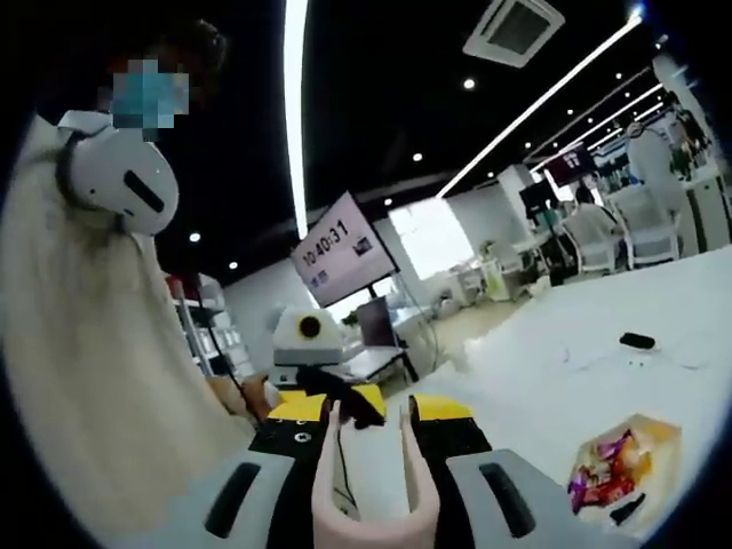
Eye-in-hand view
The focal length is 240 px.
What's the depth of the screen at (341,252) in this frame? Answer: Around 100.2 centimetres.
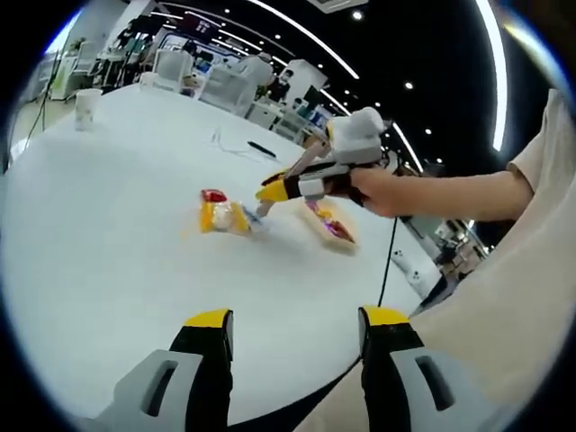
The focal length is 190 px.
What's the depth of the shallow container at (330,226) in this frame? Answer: Around 44.8 centimetres.
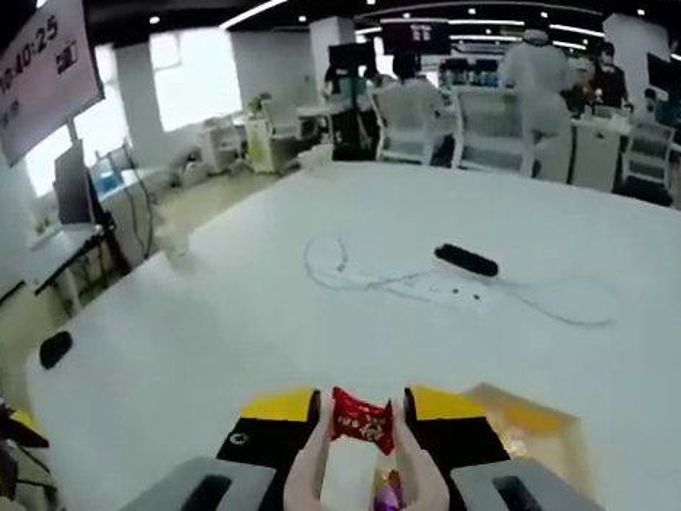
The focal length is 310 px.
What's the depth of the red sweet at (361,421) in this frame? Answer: Around 11.1 centimetres.
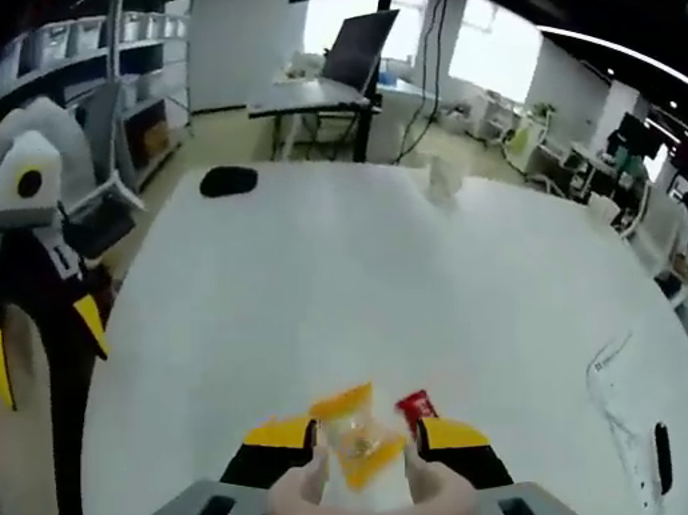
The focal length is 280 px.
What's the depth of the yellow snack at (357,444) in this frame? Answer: Around 16.4 centimetres.
